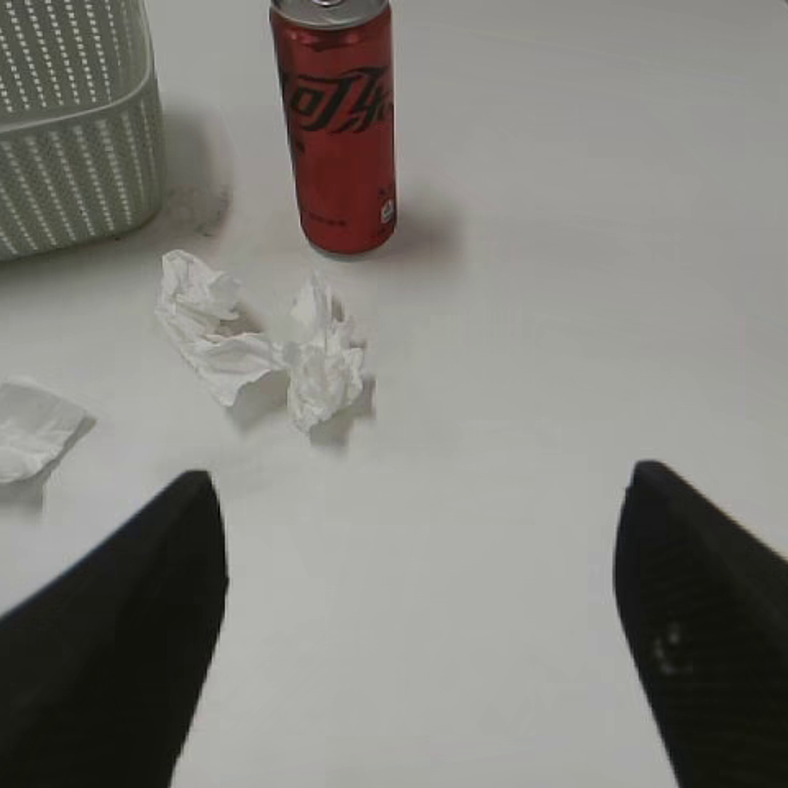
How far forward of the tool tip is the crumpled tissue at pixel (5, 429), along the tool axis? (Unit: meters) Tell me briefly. About 0.244 metres along the axis.
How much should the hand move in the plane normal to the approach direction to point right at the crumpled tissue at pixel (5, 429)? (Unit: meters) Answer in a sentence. Aligning the claw with the crumpled tissue at pixel (5, 429) in the gripper frame takes 0.195 metres left and 0.114 metres down.
